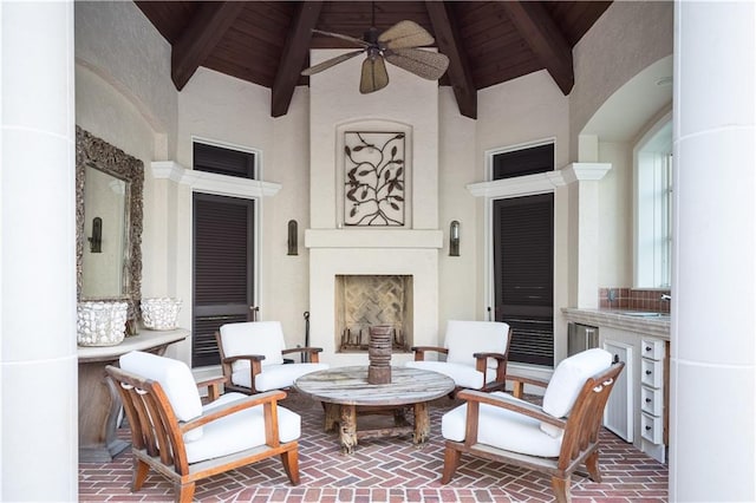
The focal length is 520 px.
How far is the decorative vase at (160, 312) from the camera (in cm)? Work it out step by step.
Edge pixels: (139, 307), (181, 307)
Physical size ≈ 37.4 cm
Apparent size = 181 - 139 = 42 px
Distance = focal length × physical size / apparent size = 520 × 37.4 / 42 = 463.0 cm
